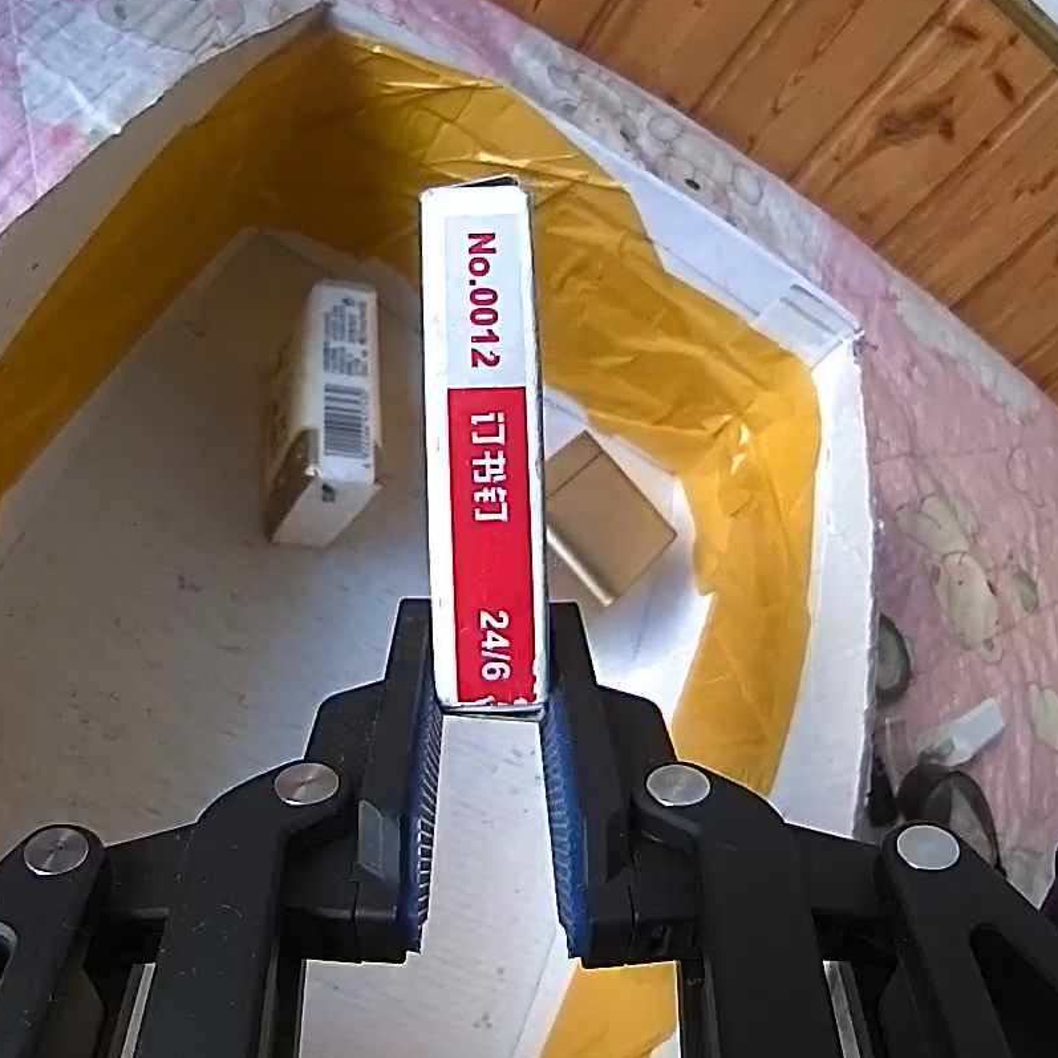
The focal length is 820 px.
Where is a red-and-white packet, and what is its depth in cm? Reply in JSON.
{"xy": [474, 231], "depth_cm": 10.4}
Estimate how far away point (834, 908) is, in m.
0.063
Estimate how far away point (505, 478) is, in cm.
10.0
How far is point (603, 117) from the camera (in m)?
0.493
